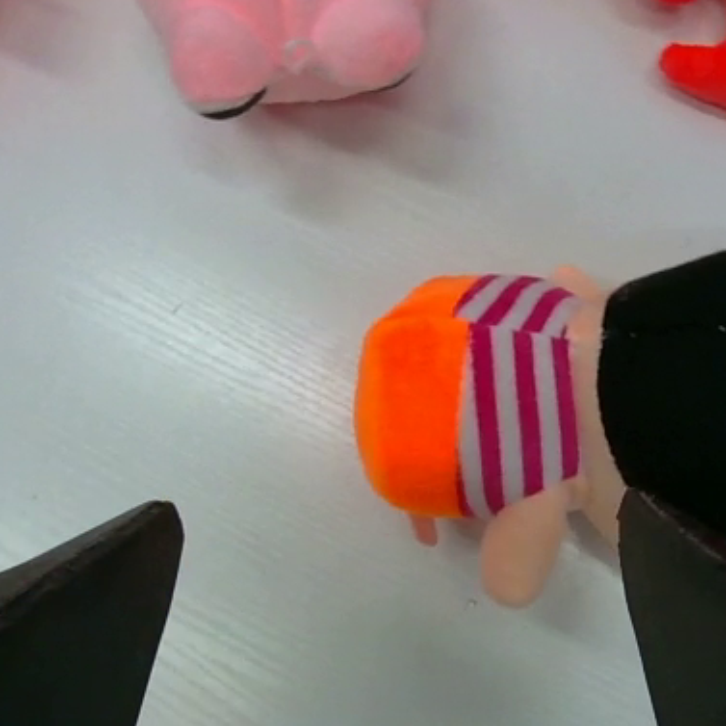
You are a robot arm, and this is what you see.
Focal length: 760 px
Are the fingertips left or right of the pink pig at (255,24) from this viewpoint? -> right
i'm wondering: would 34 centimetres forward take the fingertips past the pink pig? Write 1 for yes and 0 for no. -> 1
